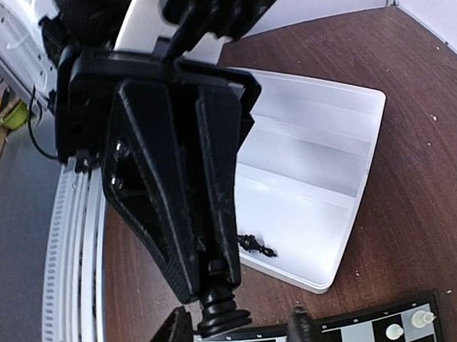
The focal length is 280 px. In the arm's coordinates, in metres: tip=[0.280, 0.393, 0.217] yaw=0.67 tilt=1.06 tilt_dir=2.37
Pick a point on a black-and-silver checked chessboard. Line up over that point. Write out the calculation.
Black-and-silver checked chessboard: at (357, 334)
Spot straight below the gripper: (238, 319)
Offset right in the picture ≈ 0.075 m
Offset up in the picture ≈ -0.010 m
Picture right, in the arm's axes = (cos(yaw), sin(yaw)) = (cos(0.67), sin(0.67)) = (0.784, 0.621)
Picture up, in the arm's axes = (-sin(yaw), cos(yaw)) = (-0.621, 0.784)
Move = offset right × picture right + offset up × picture up = 0.075 × (0.784, 0.621) + (-0.010) × (-0.621, 0.784) = (0.065, 0.039) m
Goal = tip + move = (0.280, 0.393) + (0.065, 0.039) = (0.345, 0.432) m
Length of the move = √(0.065² + 0.039²) = 0.076 m
Lined up already (within 0.02 m)? 0.076 ≥ 0.02, so no
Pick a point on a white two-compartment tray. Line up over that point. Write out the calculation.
White two-compartment tray: at (305, 157)
Spot straight below the gripper: (238, 319)
Offset right in the picture ≈ 0.050 m
Offset up in the picture ≈ 0.216 m
Picture right, in the arm's axes = (cos(yaw), sin(yaw)) = (cos(0.67), sin(0.67)) = (0.784, 0.621)
Picture up, in the arm's axes = (-sin(yaw), cos(yaw)) = (-0.621, 0.784)
Move = offset right × picture right + offset up × picture up = 0.050 × (0.784, 0.621) + 0.216 × (-0.621, 0.784) = (-0.095, 0.200) m
Goal = tip + move = (0.280, 0.393) + (-0.095, 0.200) = (0.185, 0.593) m
Length of the move = √((-0.095)² + 0.200²) = 0.221 m
Lined up already (within 0.02 m)? 0.221 ≥ 0.02, so no
